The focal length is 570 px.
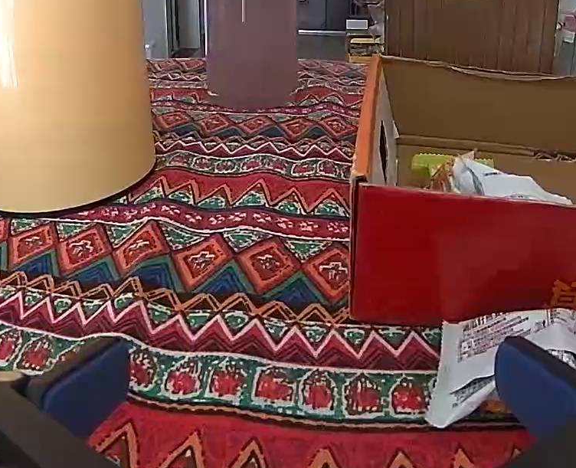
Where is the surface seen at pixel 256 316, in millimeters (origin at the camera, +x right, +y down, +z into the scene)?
(-14, 37, 257)

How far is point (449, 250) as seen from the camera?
8.84 inches

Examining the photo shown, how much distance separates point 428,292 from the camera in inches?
9.37

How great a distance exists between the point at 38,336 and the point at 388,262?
16.0 cm

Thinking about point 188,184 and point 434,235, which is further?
point 188,184

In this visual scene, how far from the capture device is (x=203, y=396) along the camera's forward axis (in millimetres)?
216

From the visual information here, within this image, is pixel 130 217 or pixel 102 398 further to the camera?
pixel 130 217

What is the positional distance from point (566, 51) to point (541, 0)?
982 millimetres

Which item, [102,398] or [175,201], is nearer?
[102,398]

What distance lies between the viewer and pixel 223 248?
30.6 centimetres

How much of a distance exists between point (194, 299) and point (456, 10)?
1069 millimetres

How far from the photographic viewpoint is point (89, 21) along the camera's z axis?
30.4 centimetres

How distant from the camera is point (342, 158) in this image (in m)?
0.41

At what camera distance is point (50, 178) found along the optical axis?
0.33 meters

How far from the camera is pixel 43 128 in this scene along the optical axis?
0.32m

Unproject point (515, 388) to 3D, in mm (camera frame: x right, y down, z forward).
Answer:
(53, 37, 123)

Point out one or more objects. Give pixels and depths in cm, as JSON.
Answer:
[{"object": "yellow thermos jug", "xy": [46, 12], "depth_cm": 28.7}]

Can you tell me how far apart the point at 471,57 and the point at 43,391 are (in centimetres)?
121.5
